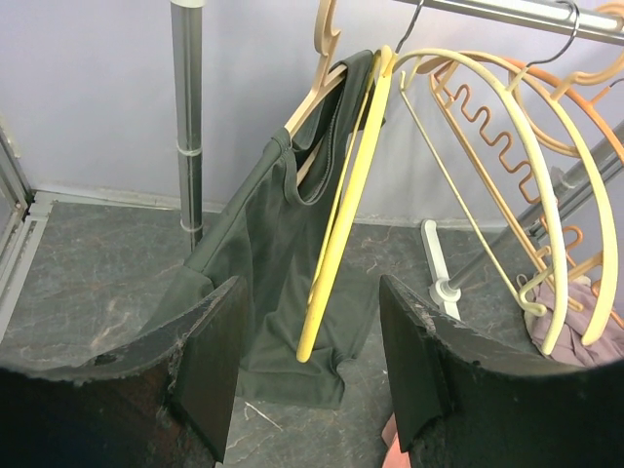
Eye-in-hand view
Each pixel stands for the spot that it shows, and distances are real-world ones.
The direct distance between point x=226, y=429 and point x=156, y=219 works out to 680 mm.
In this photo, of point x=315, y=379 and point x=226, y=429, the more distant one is point x=315, y=379.
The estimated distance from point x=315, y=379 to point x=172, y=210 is 423 mm.
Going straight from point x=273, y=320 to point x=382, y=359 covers 207 mm.
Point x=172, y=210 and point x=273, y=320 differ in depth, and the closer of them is point x=273, y=320.
